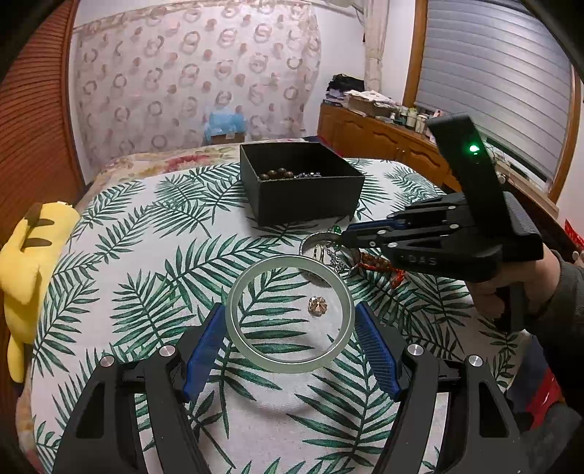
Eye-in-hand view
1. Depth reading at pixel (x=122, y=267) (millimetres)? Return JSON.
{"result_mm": 182}
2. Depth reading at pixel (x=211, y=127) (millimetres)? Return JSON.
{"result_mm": 1722}
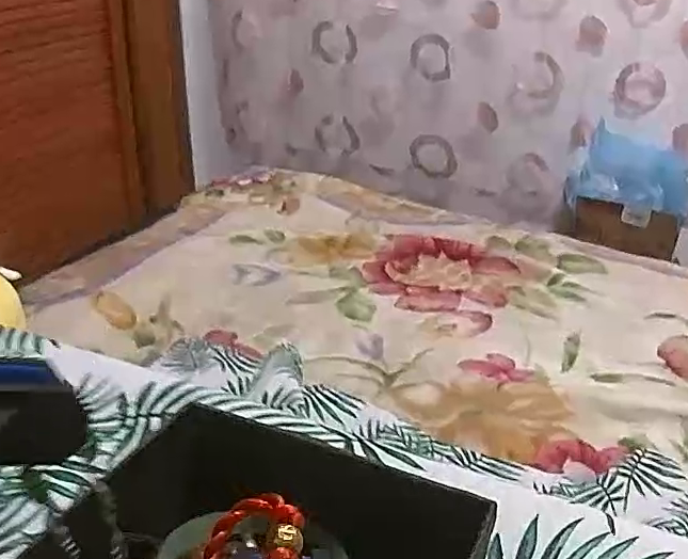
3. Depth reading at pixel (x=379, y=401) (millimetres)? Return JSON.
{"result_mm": 798}
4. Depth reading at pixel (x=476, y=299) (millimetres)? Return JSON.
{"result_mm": 1070}
